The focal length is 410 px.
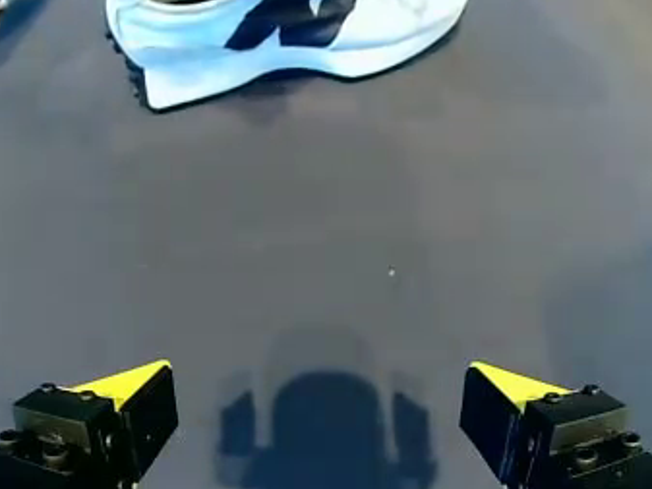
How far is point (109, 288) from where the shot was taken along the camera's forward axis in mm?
253

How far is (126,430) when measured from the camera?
7.8 cm

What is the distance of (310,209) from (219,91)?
11.8 cm

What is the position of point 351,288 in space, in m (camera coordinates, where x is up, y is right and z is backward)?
(-0.028, 0.016, -0.254)

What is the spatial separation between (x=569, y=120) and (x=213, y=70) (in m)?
0.293

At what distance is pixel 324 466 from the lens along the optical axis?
22.4cm

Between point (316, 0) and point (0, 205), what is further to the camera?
point (0, 205)

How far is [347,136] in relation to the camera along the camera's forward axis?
0.932 ft

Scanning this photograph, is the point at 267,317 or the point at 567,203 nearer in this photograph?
the point at 267,317

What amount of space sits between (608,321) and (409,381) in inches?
6.29

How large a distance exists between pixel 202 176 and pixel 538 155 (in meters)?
0.255

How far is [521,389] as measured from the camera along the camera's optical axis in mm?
96

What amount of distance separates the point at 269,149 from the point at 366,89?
8.9 centimetres

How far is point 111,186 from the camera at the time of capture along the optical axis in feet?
0.898

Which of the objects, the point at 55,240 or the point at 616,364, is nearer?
the point at 616,364

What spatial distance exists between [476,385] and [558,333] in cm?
17.4

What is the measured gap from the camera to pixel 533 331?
0.246 meters

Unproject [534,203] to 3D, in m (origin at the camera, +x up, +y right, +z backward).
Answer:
(0.028, 0.154, -0.270)

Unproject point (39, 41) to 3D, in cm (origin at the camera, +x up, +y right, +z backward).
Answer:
(21.8, -31.5, -32.2)

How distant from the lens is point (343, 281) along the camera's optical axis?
0.256 metres

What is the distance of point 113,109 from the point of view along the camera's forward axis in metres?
0.293
